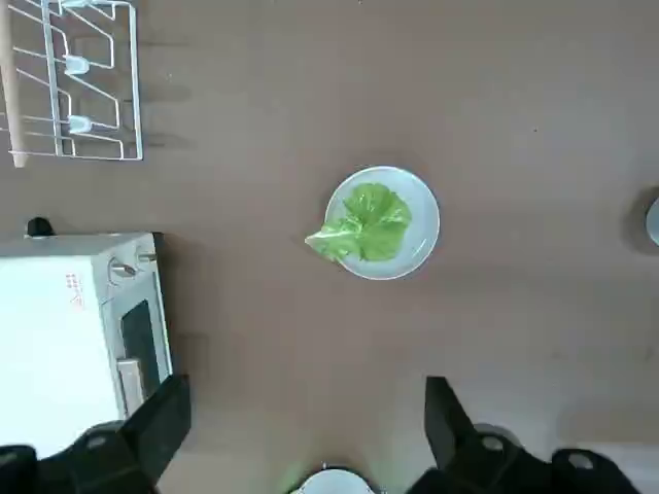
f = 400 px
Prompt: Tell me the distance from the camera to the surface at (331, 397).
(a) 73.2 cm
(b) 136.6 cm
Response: (a)

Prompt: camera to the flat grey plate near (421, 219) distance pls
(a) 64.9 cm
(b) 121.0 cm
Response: (a)

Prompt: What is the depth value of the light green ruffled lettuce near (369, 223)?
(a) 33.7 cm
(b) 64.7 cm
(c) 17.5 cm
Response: (b)

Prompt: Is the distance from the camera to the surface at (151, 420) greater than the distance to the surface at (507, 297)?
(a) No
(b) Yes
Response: (a)

